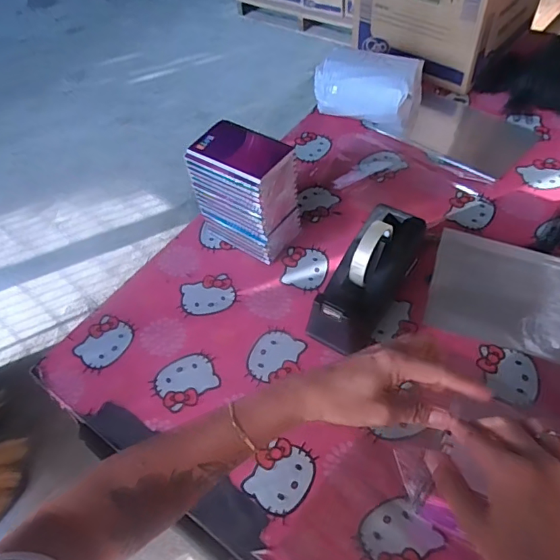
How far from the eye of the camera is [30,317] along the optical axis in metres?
1.887

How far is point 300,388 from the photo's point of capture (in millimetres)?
391

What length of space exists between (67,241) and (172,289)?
165.8 cm

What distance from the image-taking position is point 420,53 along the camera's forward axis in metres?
0.990

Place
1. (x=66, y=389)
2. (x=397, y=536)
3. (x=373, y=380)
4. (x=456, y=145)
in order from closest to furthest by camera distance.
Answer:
(x=373, y=380), (x=397, y=536), (x=66, y=389), (x=456, y=145)

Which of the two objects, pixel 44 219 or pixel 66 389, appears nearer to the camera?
pixel 66 389

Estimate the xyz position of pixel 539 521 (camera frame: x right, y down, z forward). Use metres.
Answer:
(0.162, 0.151, 0.298)

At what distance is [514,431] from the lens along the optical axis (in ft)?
1.147

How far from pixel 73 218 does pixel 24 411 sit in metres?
1.132

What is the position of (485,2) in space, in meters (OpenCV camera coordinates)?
(0.368, -0.497, 0.853)

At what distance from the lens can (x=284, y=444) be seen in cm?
57.9

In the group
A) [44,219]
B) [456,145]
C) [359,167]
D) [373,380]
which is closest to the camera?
[373,380]

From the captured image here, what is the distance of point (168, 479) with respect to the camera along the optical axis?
37.2cm

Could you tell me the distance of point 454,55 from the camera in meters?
0.943

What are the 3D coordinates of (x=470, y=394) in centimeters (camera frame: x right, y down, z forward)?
(15.6, 9.4, 38.8)

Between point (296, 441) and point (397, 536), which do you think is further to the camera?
point (296, 441)

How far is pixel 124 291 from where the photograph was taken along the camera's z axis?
74.8cm

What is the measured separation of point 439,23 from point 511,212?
16.56 inches

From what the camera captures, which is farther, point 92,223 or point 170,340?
point 92,223

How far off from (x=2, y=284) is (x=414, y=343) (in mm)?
2073

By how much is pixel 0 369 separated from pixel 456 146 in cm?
171.1

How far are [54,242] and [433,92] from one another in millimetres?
1788

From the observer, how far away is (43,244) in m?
2.152
